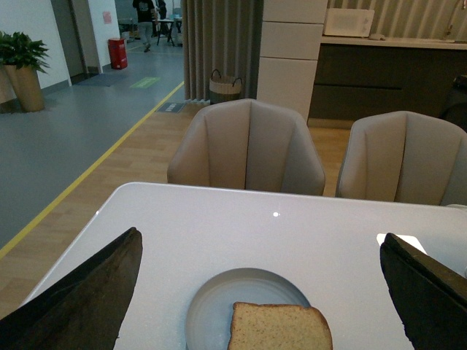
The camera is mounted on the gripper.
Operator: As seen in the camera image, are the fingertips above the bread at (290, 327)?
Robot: Yes
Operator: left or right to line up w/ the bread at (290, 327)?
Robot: Right
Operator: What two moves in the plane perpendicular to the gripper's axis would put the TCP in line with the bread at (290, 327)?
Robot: 7.2 cm right / 31.1 cm down
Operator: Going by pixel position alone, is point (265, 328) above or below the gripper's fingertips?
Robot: Below
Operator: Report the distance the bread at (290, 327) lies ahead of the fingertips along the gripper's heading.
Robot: 16.8 cm
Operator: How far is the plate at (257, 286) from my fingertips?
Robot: 42.4 cm
